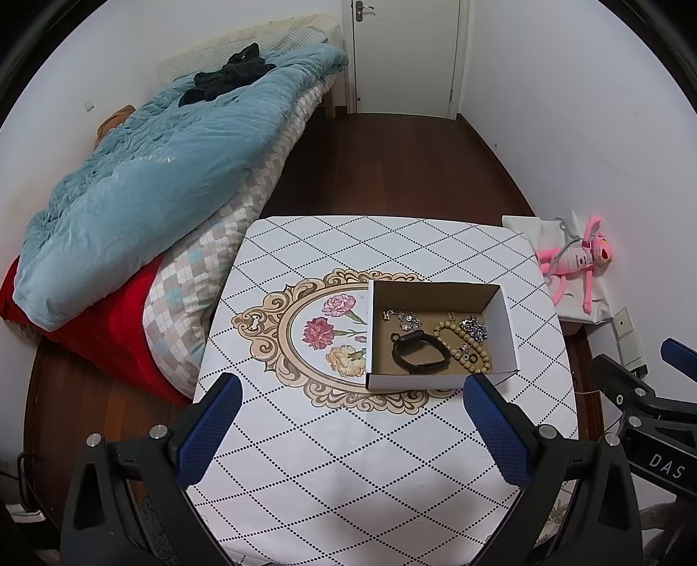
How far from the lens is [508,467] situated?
0.201 feet

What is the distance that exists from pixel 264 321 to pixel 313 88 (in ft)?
4.139

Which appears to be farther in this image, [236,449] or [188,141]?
[188,141]

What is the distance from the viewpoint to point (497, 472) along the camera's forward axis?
0.236 metres

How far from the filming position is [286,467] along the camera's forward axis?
26.1 centimetres

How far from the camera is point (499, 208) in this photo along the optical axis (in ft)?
3.955

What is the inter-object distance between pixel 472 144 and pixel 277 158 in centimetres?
157.9

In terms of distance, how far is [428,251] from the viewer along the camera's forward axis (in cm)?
44.3

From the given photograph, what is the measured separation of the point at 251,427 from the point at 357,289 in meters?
0.248

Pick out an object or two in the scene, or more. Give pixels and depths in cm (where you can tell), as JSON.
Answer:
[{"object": "metal chain", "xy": [474, 327]}, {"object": "black band", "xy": [421, 351]}, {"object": "table", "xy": [305, 458], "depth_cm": 26.8}, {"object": "cardboard box", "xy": [502, 324], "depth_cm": 30.0}]

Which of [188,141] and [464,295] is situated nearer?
[464,295]

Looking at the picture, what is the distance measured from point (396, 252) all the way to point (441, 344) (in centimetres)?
18.0

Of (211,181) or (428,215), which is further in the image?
(428,215)

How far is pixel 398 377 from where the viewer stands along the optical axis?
10.35 inches

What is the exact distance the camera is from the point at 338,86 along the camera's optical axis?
173.7 cm

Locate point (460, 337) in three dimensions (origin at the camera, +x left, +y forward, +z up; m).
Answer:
(-0.156, 0.346, -0.074)

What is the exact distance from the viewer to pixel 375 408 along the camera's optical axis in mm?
302

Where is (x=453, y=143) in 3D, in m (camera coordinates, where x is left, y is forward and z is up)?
(-0.733, 1.615, 0.991)
